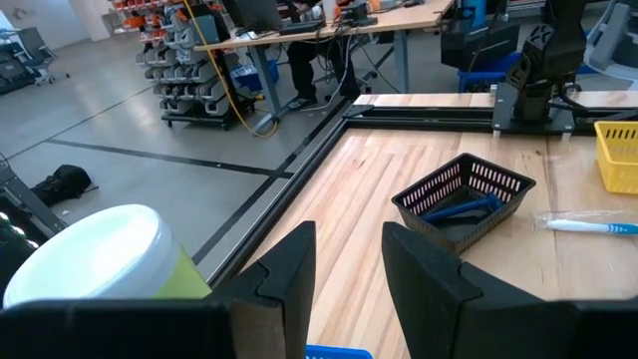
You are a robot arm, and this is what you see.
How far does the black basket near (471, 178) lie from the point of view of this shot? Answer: Somewhere near 497 millimetres.
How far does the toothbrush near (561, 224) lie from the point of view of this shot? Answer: Somewhere near 411 millimetres.
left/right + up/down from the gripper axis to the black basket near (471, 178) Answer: It's 219 millimetres right and 107 millimetres down.
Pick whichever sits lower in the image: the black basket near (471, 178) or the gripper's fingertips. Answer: In the image, the gripper's fingertips appear lower than the black basket near (471, 178).
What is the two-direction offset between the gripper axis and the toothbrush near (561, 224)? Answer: It's 298 millimetres right and 136 millimetres down.
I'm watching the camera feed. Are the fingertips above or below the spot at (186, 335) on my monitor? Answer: In the photo, the fingertips are above the spot at (186, 335).
